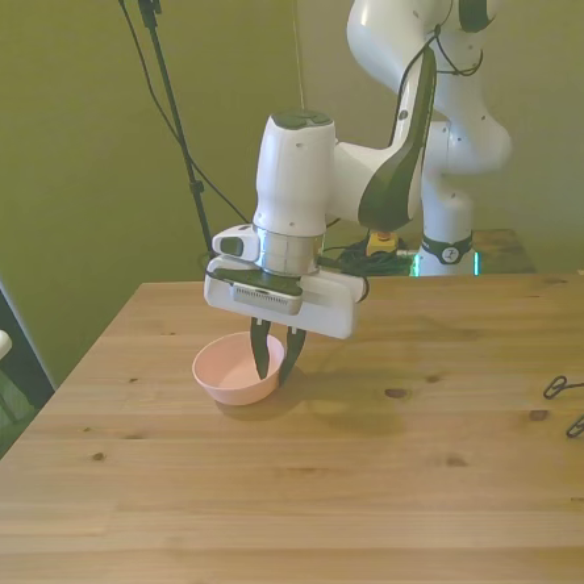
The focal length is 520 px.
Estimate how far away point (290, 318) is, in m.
0.659
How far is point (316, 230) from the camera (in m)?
0.609
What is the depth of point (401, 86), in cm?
67.2
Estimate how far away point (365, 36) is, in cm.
68.1
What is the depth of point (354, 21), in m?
0.688
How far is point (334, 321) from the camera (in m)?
0.647
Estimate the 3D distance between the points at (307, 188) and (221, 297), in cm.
19.2
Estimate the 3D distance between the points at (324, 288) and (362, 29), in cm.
34.6
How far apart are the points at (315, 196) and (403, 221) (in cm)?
12.1
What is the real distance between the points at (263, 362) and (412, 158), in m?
0.331
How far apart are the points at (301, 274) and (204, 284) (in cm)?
13.2
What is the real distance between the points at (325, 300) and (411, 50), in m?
0.338
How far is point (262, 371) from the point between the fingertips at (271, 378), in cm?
1.6
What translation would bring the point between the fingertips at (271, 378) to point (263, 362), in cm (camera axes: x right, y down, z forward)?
-0.9, -2.2, -0.8
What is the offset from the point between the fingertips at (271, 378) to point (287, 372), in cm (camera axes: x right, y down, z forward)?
2.5, -1.0, -2.1
